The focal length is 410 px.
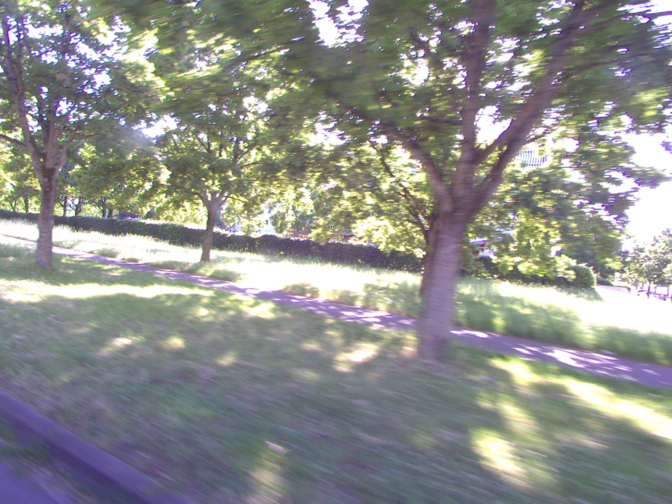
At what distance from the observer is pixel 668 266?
164ft

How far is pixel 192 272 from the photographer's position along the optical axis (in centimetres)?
1614

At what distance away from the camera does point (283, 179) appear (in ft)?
45.6

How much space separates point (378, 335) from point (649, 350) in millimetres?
5245

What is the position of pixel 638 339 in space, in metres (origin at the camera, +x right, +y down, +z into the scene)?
(5.85, 1.65, 8.32)

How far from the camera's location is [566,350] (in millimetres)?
8230

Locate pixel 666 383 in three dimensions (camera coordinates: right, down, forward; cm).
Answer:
(493, 189, 641)

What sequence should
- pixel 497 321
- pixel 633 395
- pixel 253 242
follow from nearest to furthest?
pixel 633 395 → pixel 497 321 → pixel 253 242

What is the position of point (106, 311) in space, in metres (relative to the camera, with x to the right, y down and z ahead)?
(-3.65, 0.90, 6.39)

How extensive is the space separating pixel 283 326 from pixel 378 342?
1.63 meters

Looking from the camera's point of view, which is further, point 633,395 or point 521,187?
point 521,187

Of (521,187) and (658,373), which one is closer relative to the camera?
(658,373)

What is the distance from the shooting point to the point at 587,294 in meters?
29.8

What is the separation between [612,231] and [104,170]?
19.4m

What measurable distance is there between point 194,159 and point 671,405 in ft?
49.2

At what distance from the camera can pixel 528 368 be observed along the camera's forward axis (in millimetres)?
6137

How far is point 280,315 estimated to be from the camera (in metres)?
8.20

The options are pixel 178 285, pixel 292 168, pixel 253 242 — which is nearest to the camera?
pixel 178 285

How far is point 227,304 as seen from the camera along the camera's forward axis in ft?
28.7

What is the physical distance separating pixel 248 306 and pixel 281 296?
306cm

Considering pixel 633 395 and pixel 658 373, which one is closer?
pixel 633 395

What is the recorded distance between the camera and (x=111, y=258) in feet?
65.2

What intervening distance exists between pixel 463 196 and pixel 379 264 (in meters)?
29.5
